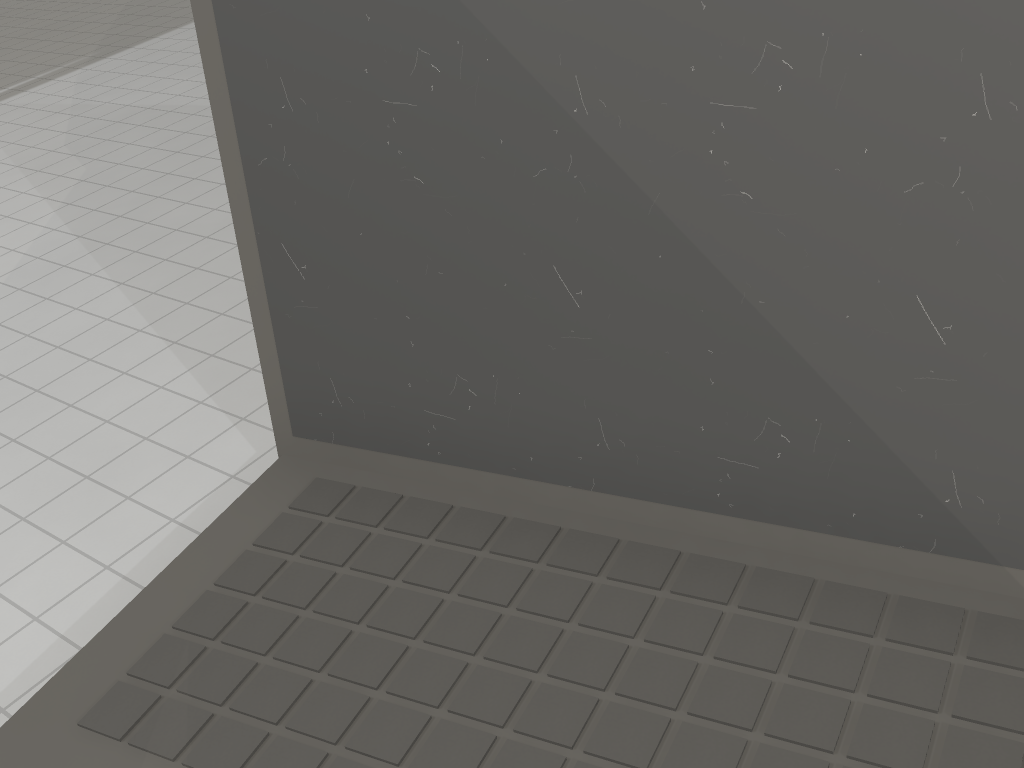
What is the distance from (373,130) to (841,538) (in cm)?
17.3

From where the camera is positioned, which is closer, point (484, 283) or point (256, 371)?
point (484, 283)

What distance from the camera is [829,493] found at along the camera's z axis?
30.5 cm

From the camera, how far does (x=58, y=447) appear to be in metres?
0.458

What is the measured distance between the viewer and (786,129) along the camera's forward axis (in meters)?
0.272

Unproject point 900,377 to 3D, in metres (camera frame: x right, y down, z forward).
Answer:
(0.095, -0.002, 0.283)

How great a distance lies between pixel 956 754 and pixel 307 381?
0.226m

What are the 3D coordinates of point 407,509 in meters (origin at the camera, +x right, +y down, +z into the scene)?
(-0.033, 0.040, 0.364)

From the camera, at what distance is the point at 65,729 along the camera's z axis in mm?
309

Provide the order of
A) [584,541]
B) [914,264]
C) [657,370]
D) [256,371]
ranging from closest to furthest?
[914,264] → [657,370] → [584,541] → [256,371]

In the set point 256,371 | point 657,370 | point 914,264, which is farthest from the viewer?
point 256,371

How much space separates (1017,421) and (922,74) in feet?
0.278

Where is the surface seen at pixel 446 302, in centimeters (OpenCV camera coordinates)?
(-1.9, -2.4, 34.2)

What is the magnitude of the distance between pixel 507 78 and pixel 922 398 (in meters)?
0.133

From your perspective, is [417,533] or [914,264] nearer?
[914,264]

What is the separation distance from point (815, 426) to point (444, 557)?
115mm

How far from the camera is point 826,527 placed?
30.9 centimetres

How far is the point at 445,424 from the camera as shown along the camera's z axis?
1.184 feet

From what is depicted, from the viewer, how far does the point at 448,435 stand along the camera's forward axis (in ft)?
1.188

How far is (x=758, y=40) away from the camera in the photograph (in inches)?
10.51

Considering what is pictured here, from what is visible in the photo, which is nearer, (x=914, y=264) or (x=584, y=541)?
(x=914, y=264)

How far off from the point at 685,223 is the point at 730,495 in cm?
7.8

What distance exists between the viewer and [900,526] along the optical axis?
0.299 meters
